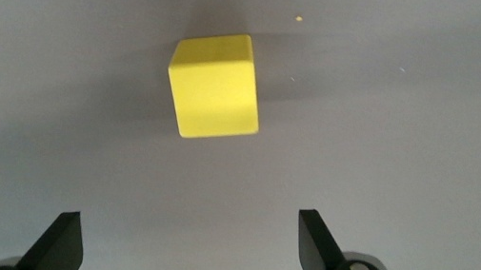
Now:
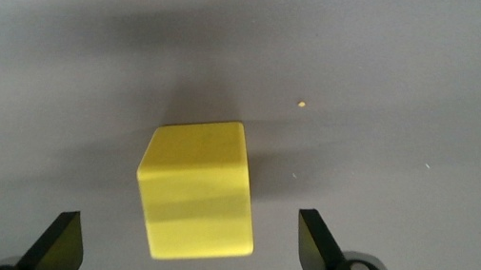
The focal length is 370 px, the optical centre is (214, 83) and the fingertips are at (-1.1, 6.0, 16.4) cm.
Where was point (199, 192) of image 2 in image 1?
[216, 84]
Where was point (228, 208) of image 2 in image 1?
[239, 97]
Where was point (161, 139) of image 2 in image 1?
[184, 47]
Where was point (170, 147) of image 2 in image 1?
[192, 51]
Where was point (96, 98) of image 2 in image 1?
[130, 17]
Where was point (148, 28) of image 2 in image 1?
out of view
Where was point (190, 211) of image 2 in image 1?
[209, 99]
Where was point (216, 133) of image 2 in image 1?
[228, 41]
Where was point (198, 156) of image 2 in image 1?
[215, 57]
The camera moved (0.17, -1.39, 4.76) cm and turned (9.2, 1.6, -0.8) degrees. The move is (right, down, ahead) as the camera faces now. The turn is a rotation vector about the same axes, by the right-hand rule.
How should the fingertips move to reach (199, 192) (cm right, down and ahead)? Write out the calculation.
Match in image 1: (216, 84)
Lens distortion: small
With the camera's turn undone = (216, 84) rotated by (-9.2, -1.6, 0.8) degrees = (205, 144)
Parallax in y = 144 - 192 = -48 px
Pixels from centre = 144 - 83 = 61 px
Depth = (focal length * move down - pixels from centre * move ahead) / parallax = (370 * (-1.39) - 61 * 4.76) / (-48) = (-514.3 - 290.36) / (-48) = -804.66 / (-48) = 16.8 cm
Right of the camera = (x - centre x) * depth / focal length = (199 - 214) * 16.8 / 370 = -0.7 cm
Down from the camera = (y - centre y) * depth / focal length = (192 - 83) * 16.8 / 370 = 4.9 cm
From the fingertips = (right, down, depth) - fingertips = (-0.7, 4.9, 16.8) - (-1.1, 6.0, 16.4) = (0.4, -1.1, 0.4) cm
Would the fingertips close on that exact spot? maybe
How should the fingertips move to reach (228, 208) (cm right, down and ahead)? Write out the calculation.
Match in image 1: (239, 97)
Lens distortion: small
With the camera's turn undone = (239, 97) rotated by (-9.2, -1.6, 0.8) degrees = (228, 158)
Parallax in y = 158 - 208 = -50 px
Pixels from centre = 158 - 83 = 75 px
Depth = (focal length * move down - pixels from centre * move ahead) / parallax = (370 * (-1.39) - 75 * 4.76) / (-50) = (-514.3 - 357) / (-50) = -871.3 / (-50) = 17.4 cm
Right of the camera = (x - centre x) * depth / focal length = (228 - 214) * 17.4 / 370 = 0.7 cm
Down from the camera = (y - centre y) * depth / focal length = (208 - 83) * 17.4 / 370 = 5.9 cm
From the fingertips = (right, down, depth) - fingertips = (0.7, 5.9, 17.4) - (-1.1, 6.0, 16.4) = (1.8, -0.1, 1.0) cm
Would the fingertips close on that exact spot? maybe
